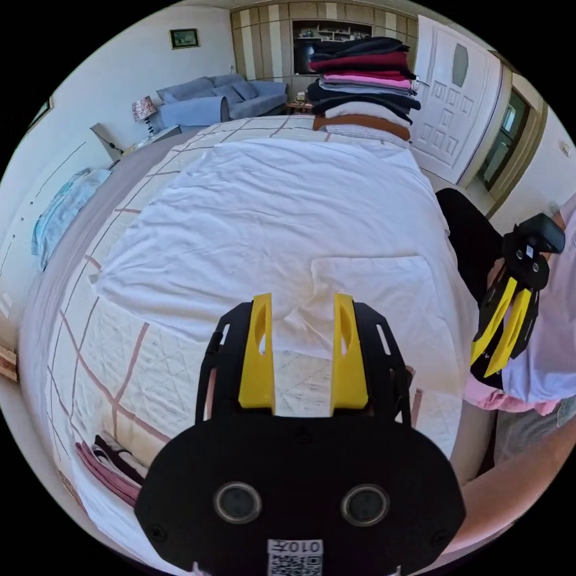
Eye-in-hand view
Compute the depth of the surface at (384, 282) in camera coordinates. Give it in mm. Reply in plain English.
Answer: Relative to the camera, the surface at (384, 282) sits at a depth of 231 mm.
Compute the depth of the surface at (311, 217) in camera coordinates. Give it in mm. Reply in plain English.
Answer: Relative to the camera, the surface at (311, 217) sits at a depth of 292 mm.
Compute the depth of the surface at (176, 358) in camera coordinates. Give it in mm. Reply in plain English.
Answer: Relative to the camera, the surface at (176, 358) sits at a depth of 202 mm.
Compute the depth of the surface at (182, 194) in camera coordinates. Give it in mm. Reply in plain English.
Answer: Relative to the camera, the surface at (182, 194) sits at a depth of 373 mm.
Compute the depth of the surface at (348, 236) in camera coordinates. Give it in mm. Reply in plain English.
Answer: Relative to the camera, the surface at (348, 236) sits at a depth of 269 mm.
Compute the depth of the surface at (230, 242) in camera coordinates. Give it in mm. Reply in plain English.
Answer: Relative to the camera, the surface at (230, 242) sits at a depth of 279 mm.
